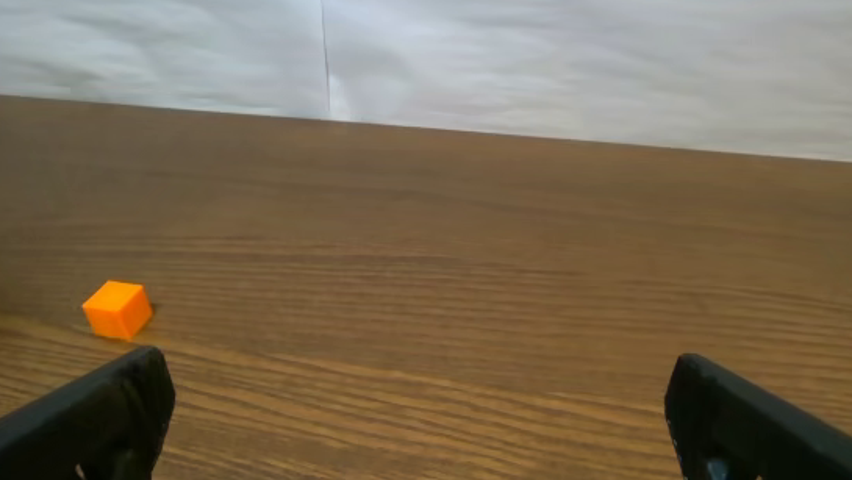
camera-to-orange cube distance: 13 inches
